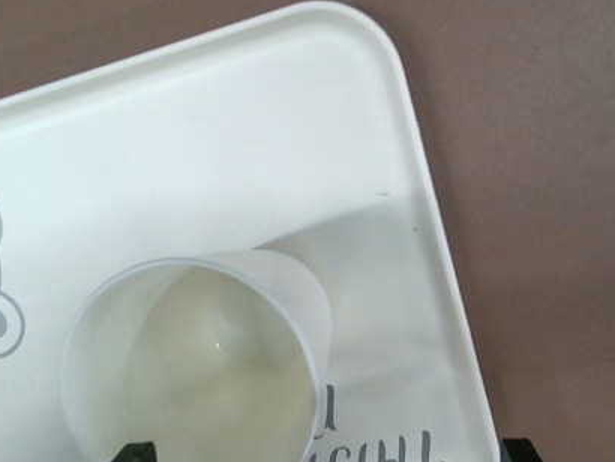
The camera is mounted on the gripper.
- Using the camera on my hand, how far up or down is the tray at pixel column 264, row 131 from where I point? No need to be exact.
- Moving 0.09 metres up aligns it.
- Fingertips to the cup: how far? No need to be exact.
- Close to 0.09 metres.
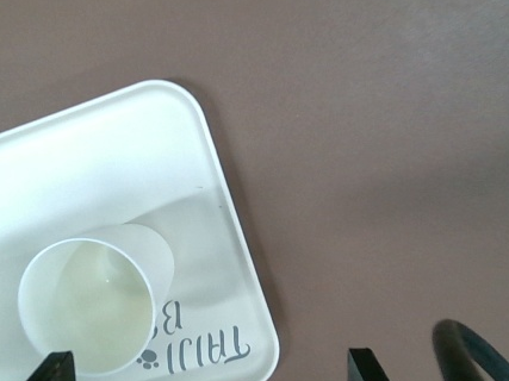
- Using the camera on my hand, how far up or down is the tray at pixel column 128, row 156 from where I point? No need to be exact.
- Moving 0.06 metres up aligns it.
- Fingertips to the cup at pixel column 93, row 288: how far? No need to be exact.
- Close to 0.18 metres.
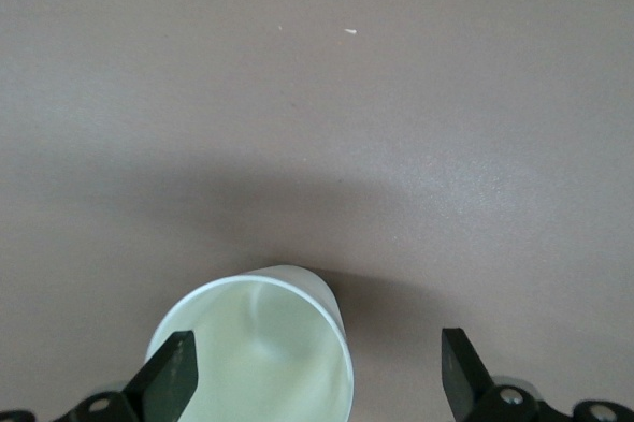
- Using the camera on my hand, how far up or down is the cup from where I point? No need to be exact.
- Moving 0.04 metres down aligns it.
